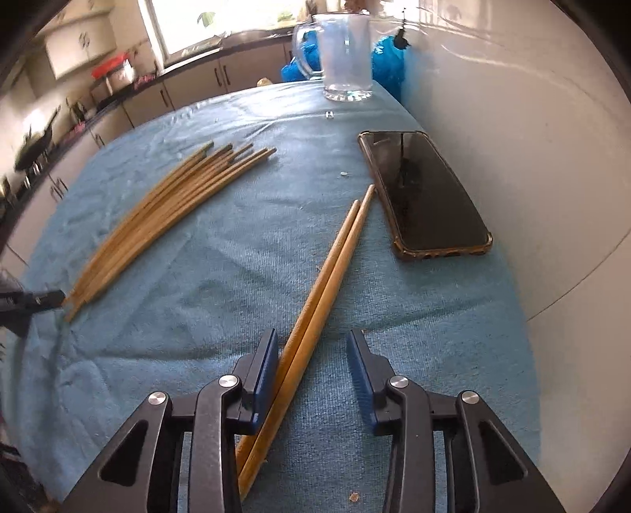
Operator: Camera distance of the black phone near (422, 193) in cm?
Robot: Its depth is about 17.3 cm.
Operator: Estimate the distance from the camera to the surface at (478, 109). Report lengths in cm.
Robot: The depth is 22.9 cm.
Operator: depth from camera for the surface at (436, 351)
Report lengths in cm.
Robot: Roughly 11.9 cm.
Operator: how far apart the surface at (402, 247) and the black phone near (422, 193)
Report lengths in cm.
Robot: Estimated: 5.9 cm.
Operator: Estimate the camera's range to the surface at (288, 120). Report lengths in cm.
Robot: Depth: 27.2 cm.
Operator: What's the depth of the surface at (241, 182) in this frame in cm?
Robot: About 21.1 cm.
